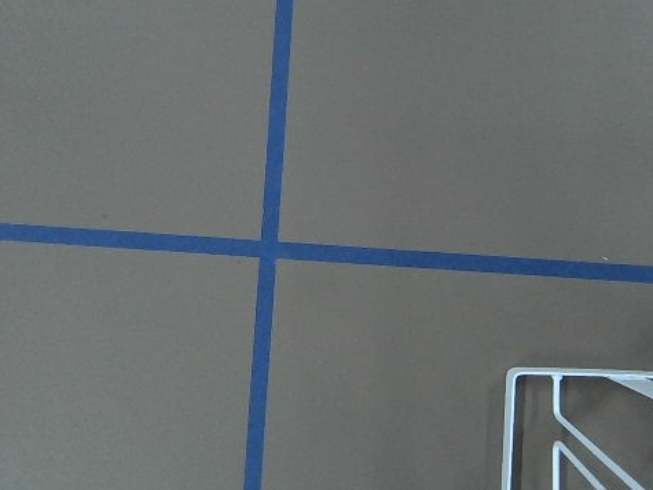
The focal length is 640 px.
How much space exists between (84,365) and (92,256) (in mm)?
63

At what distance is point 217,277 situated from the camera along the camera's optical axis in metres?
0.372

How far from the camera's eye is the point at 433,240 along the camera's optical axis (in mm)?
370

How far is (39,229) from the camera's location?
37.4cm

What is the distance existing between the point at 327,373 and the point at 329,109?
154 millimetres

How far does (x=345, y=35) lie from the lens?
1.218 ft

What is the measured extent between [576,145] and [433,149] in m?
0.084

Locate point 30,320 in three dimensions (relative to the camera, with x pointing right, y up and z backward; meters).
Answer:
(-0.170, -0.043, -0.374)

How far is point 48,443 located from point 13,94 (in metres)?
0.203

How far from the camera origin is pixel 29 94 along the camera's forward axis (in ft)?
1.229

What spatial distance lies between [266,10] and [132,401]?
23.9cm

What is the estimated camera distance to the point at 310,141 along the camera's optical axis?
0.372 m

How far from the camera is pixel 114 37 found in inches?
14.71

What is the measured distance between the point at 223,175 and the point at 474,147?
14.8 centimetres

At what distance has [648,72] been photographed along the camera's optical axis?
14.49 inches

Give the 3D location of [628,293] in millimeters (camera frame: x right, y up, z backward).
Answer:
(177, -29, -368)

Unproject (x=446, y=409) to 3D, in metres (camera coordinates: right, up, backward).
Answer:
(0.069, -0.095, -0.369)

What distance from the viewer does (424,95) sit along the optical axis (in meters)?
0.371
